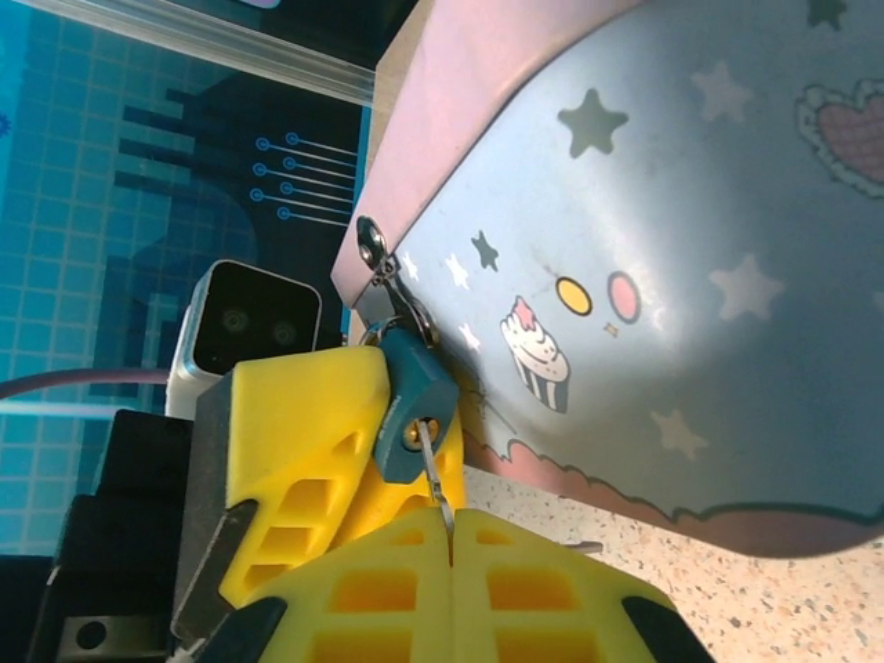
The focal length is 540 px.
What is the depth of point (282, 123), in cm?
76.3
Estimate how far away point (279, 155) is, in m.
0.760
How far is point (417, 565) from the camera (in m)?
0.071
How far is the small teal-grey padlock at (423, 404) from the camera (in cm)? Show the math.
Actual size ~ 1.3 cm
Edge pixels: (391, 403), (456, 407)
Size in pixels = sqrt((456 - 391)**2 + (407 - 403)**2) = 65 px
Depth = focal length * actual size / size in pixels = 540 * 1.3 / 65 = 10.8 cm
